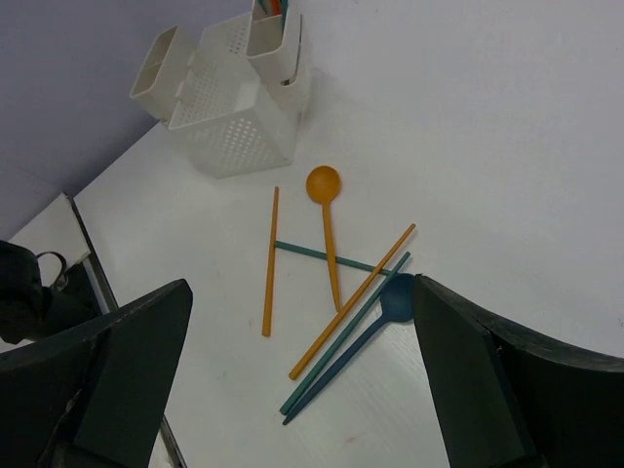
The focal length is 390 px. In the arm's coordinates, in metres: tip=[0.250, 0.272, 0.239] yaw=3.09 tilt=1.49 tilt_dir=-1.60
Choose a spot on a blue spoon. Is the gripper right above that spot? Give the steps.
Blue spoon: at (397, 311)
Where the gripper would land: (402, 399)
Gap right in the picture ≈ 0.007 m
Gap up in the picture ≈ 0.071 m
Picture right, in the arm's axes = (cos(yaw), sin(yaw)) = (cos(3.09), sin(3.09)) = (-0.999, 0.052)
Picture up, in the arm's axes = (-sin(yaw), cos(yaw)) = (-0.052, -0.999)
Move = gap right × picture right + gap up × picture up = 0.007 × (-0.999, 0.052) + 0.071 × (-0.052, -0.999) = (-0.011, -0.071) m
Target = tip + move = (0.250, 0.272) + (-0.011, -0.071) = (0.239, 0.201) m
Length of the move = √((-0.011)² + (-0.071)²) = 0.072 m
Lined up (within 0.02 m)? 0.072 ≥ 0.02, so no
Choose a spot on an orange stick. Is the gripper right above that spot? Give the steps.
Orange stick: at (365, 285)
Where the gripper would land: (402, 399)
Gap right in the picture ≈ -0.019 m
Gap up in the picture ≈ 0.102 m
Picture right, in the arm's axes = (cos(yaw), sin(yaw)) = (cos(3.09), sin(3.09)) = (-0.999, 0.052)
Picture up, in the arm's axes = (-sin(yaw), cos(yaw)) = (-0.052, -0.999)
Move = gap right × picture right + gap up × picture up = -0.019 × (-0.999, 0.052) + 0.102 × (-0.052, -0.999) = (0.014, -0.103) m
Target = tip + move = (0.250, 0.272) + (0.014, -0.103) = (0.264, 0.169) m
Length of the move = √(0.014² + (-0.103)²) = 0.104 m
Lined up (within 0.02 m)? 0.104 ≥ 0.02, so no
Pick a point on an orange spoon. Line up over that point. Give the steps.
Orange spoon: at (324, 184)
Where the gripper would land: (402, 399)
Gap right in the picture ≈ -0.051 m
Gap up in the picture ≈ 0.229 m
Picture right, in the arm's axes = (cos(yaw), sin(yaw)) = (cos(3.09), sin(3.09)) = (-0.999, 0.052)
Picture up, in the arm's axes = (-sin(yaw), cos(yaw)) = (-0.052, -0.999)
Move = gap right × picture right + gap up × picture up = -0.051 × (-0.999, 0.052) + 0.229 × (-0.052, -0.999) = (0.039, -0.231) m
Target = tip + move = (0.250, 0.272) + (0.039, -0.231) = (0.289, 0.041) m
Length of the move = √(0.039² + (-0.231)²) = 0.234 m
Lined up already (within 0.02 m)? 0.234 ≥ 0.02, so no
